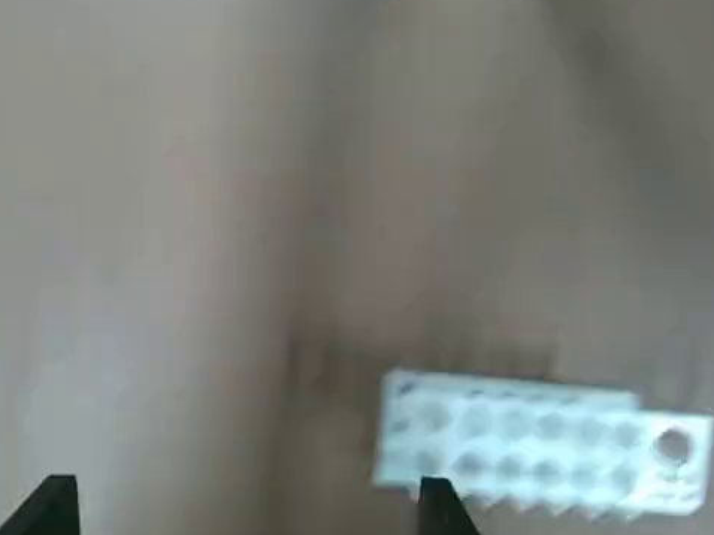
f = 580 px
**Question:** Would you say the rack near (542, 446) is left or right of the gripper?
**Answer:** That's right.

**Question:** Measured only along the gripper's pointing direction, how far away from the fingertips is the rack near (542, 446)? No need to be exact.
**Answer:** The rack near (542, 446) is 0.28 m ahead.

